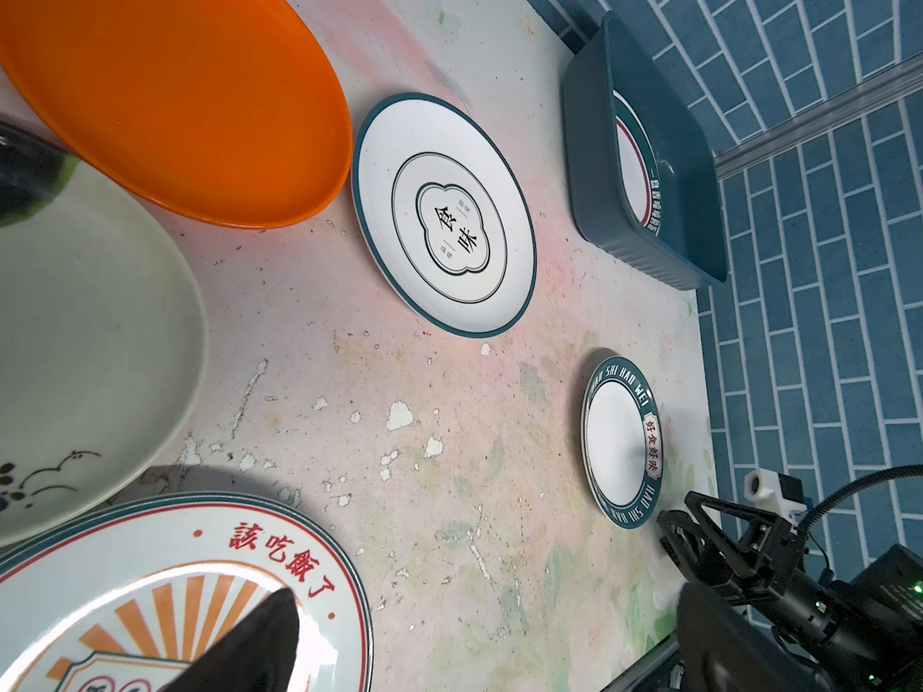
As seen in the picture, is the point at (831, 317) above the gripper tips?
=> Yes.
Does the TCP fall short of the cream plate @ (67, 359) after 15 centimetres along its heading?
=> No.
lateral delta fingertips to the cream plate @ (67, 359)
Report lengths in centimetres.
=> My estimate is 17.7 centimetres left.
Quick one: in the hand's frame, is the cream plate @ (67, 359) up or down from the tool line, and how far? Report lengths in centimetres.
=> It's 2.1 centimetres up in the gripper's frame.
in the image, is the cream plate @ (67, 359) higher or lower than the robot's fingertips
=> In the image, the cream plate @ (67, 359) appears higher than the robot's fingertips.
